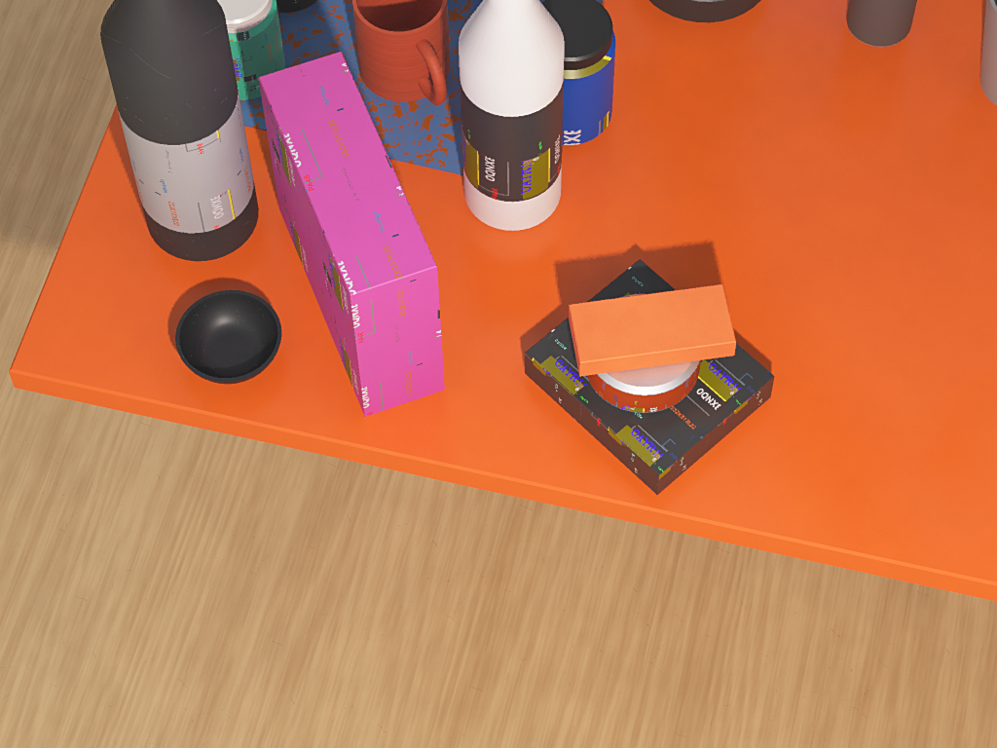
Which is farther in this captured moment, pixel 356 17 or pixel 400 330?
pixel 356 17

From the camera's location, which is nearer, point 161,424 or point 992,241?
point 992,241

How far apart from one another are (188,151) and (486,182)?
0.232 m

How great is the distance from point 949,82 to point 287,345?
57.7cm

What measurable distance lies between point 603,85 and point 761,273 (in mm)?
189

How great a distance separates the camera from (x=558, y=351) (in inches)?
69.62

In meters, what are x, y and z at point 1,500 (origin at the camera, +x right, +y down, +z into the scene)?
(-0.511, 0.130, 2.462)

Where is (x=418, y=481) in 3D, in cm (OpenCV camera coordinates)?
(-8.3, 11.1, 246.8)

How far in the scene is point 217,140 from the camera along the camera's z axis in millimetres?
1731

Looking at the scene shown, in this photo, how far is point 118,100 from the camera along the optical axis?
5.597 ft

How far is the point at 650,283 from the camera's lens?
70.74 inches

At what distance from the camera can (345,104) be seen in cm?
171.0

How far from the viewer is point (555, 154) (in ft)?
5.913

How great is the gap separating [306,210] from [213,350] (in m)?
0.157

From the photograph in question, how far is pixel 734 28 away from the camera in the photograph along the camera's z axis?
6.422ft

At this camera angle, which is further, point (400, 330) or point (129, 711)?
point (129, 711)

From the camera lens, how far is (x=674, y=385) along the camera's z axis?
67.56 inches
